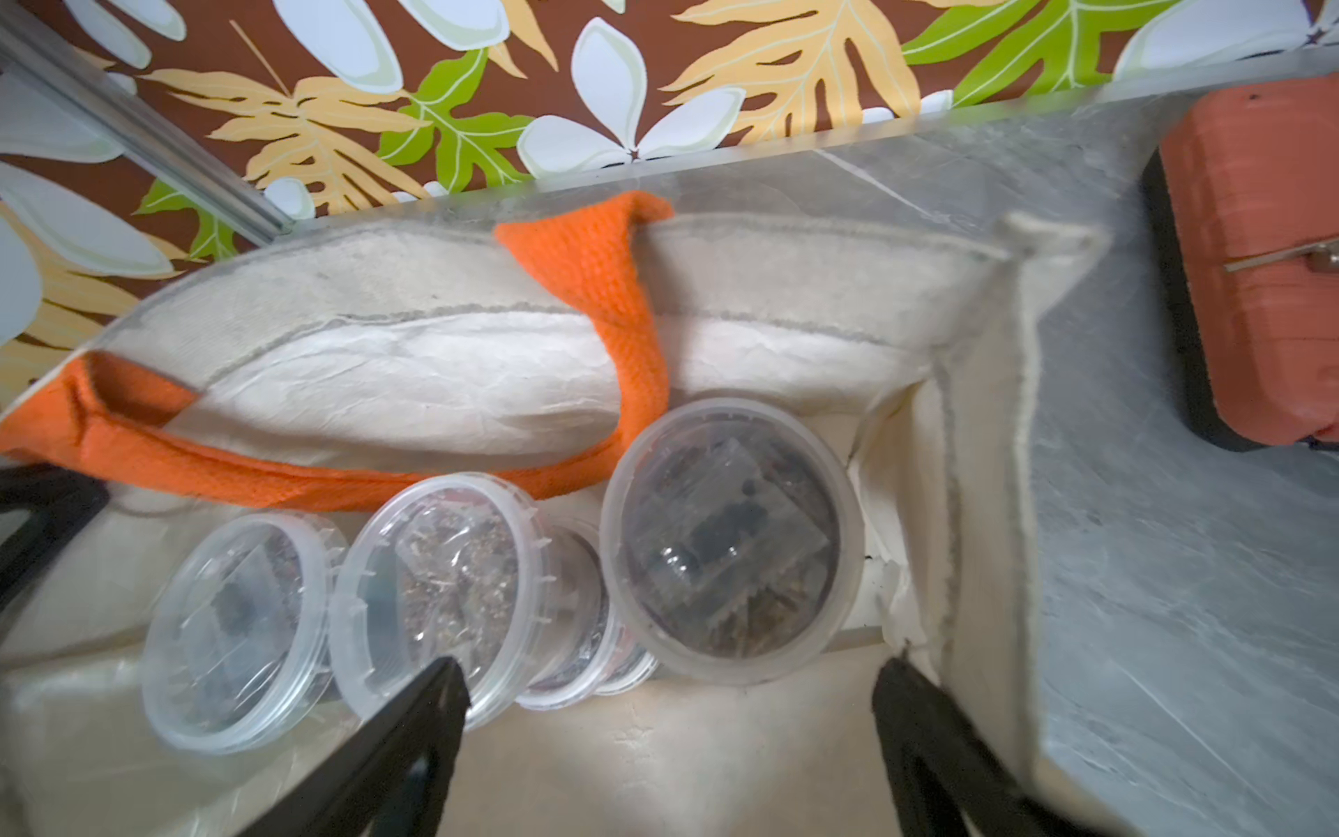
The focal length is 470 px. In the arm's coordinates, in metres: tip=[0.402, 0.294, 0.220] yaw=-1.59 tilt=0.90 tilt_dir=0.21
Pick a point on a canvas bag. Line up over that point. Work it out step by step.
Canvas bag: pixel (374, 344)
Where the gripper would land: (765, 653)
Gap right in the image ≈ -0.098 m
Gap up in the image ≈ 0.088 m
Image right, in the arm's axes = (cos(yaw), sin(yaw)) = (cos(-1.59), sin(-1.59)) = (-0.019, -1.000)
Image up, in the arm's axes = (-sin(yaw), cos(yaw)) = (1.000, -0.019)
Move = gap right * image right + gap up * image up = -0.098 * (-0.019, -1.000) + 0.088 * (1.000, -0.019) = (0.090, 0.096) m
New position = tip + move = (0.402, 0.294) + (0.090, 0.096) = (0.492, 0.390) m
Length of the move = sqrt(0.090^2 + 0.096^2) = 0.132 m
Lined up to begin with (within 0.02 m)? 0.132 >= 0.02, so no
